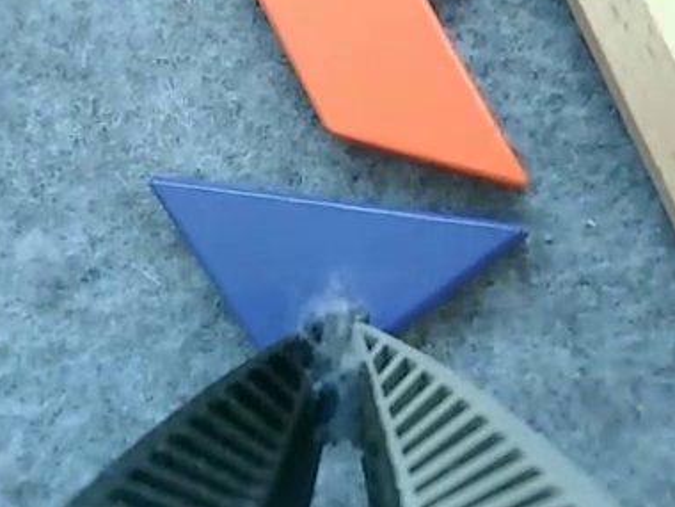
How far back from the lens is the dark blue triangle at [336, 257]? Answer in a sentence.
From where the picture was taken, the dark blue triangle at [336, 257] is about 5.2 inches away.

Please report the distance between the lens and the orange parallelogram at [372, 43]. Answer in a sentence.
The distance between the camera and the orange parallelogram at [372, 43] comes out to 5.3 inches.

Could you estimate how far the spot at [214, 447] is from the camera? Answer in a sentence.
The distance between the lens and the spot at [214, 447] is 3.9 inches.

the depth at the spot at [636, 148]? Answer in a sentence.
The spot at [636, 148] appears at a camera distance of 5.2 inches.

Compute the depth of the spot at [576, 177] in camera coordinates. Answer in a sentence.
The picture puts the spot at [576, 177] at a depth of 5.3 inches.

How far from the camera would you say the spot at [23, 180] is? Answer in a sentence.
The z-distance from the camera to the spot at [23, 180] is 6.2 inches.

